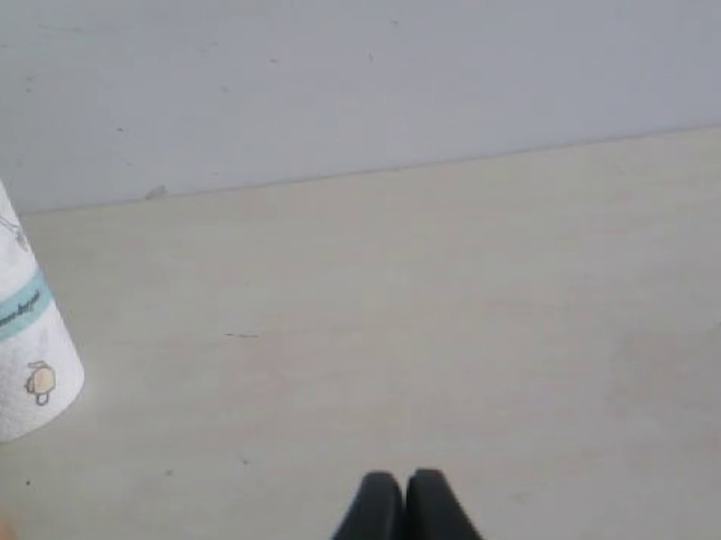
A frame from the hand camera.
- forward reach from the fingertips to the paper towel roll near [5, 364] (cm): 26.9
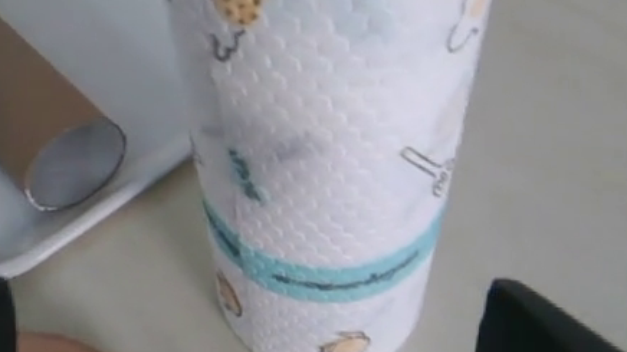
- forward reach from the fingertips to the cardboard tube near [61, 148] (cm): 18.8
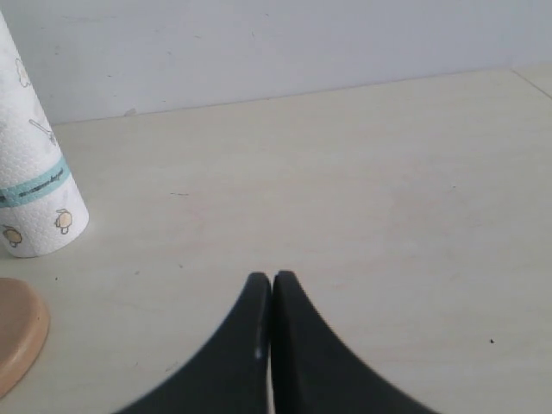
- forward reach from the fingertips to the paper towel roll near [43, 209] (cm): 26.9
